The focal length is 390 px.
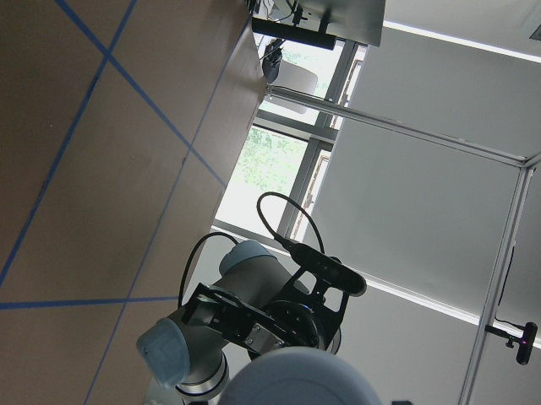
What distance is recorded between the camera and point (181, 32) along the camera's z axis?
0.766m

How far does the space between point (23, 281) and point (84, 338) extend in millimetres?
278

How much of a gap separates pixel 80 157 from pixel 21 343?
12.47 inches

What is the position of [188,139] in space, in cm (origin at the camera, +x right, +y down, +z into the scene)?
(-19.9, -15.8, 95.8)

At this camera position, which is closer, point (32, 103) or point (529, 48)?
point (32, 103)

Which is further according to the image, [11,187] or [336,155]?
[336,155]

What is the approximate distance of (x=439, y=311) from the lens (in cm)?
230.5

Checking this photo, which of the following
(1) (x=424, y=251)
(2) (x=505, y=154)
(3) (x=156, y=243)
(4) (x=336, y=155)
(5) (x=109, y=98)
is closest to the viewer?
(5) (x=109, y=98)

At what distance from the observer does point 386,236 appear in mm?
2484

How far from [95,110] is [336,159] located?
2.119 meters

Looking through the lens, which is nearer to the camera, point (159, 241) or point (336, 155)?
point (159, 241)

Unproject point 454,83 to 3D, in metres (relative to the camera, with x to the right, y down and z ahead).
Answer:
(1.214, -0.796, 2.590)

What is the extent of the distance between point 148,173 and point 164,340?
43.7 centimetres

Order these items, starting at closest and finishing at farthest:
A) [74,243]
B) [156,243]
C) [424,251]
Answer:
[74,243], [156,243], [424,251]

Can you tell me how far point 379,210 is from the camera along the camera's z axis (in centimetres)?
251.3

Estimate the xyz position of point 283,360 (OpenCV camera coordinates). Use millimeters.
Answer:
(7, 81, 203)

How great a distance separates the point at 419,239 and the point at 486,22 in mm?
1376

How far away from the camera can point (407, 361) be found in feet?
7.524

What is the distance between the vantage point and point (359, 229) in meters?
2.516

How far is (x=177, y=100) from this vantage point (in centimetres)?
84.6

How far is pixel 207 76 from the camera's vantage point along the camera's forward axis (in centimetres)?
93.6

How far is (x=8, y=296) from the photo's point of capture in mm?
569

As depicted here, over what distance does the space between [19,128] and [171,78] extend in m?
0.358
